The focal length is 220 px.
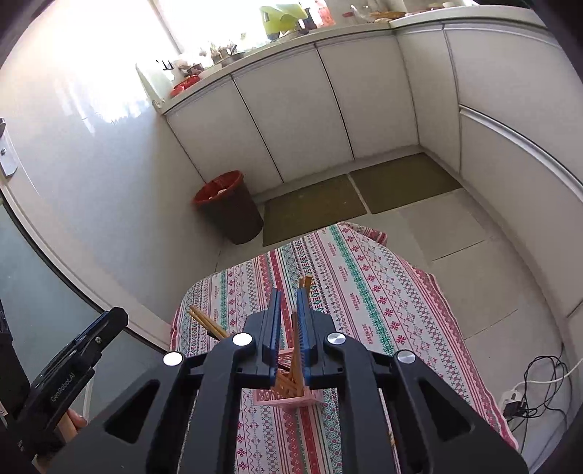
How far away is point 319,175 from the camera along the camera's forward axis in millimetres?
1192

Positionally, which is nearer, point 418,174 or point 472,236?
point 472,236

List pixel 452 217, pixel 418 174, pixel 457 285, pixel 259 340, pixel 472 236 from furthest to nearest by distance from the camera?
pixel 418 174 > pixel 452 217 > pixel 472 236 > pixel 457 285 > pixel 259 340

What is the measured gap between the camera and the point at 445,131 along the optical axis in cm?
70.5

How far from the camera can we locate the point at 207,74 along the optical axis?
926mm

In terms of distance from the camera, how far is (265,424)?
0.936ft

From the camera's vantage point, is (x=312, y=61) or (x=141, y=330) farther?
(x=312, y=61)

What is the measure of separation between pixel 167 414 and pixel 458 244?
2.890 ft

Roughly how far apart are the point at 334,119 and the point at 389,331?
0.97 metres

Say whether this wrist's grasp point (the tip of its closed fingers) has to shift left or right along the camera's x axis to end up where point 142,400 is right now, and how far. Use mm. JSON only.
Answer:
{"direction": "left", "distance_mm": 47}

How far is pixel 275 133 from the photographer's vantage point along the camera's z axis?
1006mm

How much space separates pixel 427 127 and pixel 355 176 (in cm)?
49.0

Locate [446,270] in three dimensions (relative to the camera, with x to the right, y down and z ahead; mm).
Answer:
(524, 98, 601)

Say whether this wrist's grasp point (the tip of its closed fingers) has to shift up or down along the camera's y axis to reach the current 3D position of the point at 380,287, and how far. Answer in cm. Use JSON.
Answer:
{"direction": "down", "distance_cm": 5.2}

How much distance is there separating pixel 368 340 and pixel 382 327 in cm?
3.3

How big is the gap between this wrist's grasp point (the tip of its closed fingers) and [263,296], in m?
0.37

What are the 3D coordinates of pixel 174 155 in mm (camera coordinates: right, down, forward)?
(-555, -419, 941)

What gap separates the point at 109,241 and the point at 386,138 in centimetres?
128.4

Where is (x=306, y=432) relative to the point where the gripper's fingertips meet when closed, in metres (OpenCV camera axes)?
(0.028, 0.266, 0.127)

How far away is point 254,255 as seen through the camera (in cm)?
103.3

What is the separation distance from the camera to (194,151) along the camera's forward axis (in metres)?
1.04

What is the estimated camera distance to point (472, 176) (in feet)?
2.10

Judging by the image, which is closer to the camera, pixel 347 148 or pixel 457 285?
pixel 457 285

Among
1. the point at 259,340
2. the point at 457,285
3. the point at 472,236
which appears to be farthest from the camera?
the point at 472,236

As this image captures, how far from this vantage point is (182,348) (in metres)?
0.46

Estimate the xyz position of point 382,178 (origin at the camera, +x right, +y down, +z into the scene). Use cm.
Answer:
(48.6, -32.0, 105.8)

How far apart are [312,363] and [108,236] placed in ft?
2.27
